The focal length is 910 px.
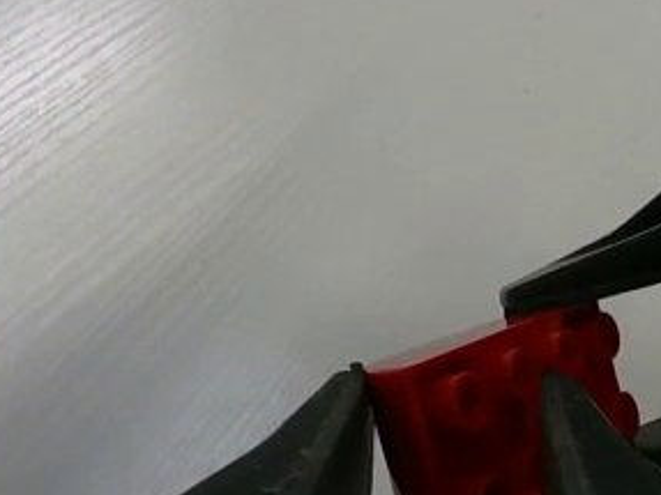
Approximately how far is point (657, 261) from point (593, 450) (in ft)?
0.203

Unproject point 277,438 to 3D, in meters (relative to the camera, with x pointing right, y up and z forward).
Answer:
(-0.006, -0.024, 0.114)

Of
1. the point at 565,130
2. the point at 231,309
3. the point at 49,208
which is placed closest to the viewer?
the point at 49,208

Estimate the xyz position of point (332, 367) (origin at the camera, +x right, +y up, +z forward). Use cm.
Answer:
(0.2, -4.7, 36.0)

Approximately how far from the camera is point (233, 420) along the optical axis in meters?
0.334

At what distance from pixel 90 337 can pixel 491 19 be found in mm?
235

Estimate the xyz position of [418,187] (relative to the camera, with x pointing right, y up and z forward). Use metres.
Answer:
(0.038, 0.026, 0.392)

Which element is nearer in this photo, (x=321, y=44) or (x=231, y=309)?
(x=231, y=309)

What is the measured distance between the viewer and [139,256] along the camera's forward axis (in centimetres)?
32.1

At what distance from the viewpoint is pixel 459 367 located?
0.460ft

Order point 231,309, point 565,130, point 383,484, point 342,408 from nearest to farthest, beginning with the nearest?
point 342,408
point 231,309
point 383,484
point 565,130

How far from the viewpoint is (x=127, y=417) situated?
0.314 metres

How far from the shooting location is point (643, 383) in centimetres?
47.0

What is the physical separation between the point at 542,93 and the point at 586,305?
29.1 centimetres

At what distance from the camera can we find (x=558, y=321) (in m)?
0.164

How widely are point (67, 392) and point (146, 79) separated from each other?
109mm

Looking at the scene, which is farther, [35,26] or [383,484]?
[383,484]

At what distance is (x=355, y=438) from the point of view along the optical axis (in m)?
0.128

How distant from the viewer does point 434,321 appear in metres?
0.391

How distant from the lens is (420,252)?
15.34 inches

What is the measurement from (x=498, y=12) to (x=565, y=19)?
4.9 cm

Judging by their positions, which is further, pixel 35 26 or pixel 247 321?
pixel 247 321
